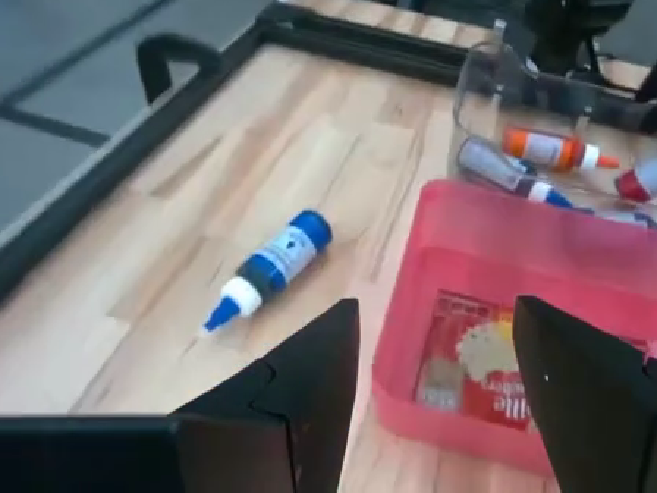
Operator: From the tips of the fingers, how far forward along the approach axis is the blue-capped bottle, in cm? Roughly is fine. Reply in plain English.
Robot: Moving straight along its axis, the tool tip reaches the level of the blue-capped bottle after 22 centimeters.
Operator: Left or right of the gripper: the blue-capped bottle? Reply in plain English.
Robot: The side of the gripper that the blue-capped bottle is on is the left.
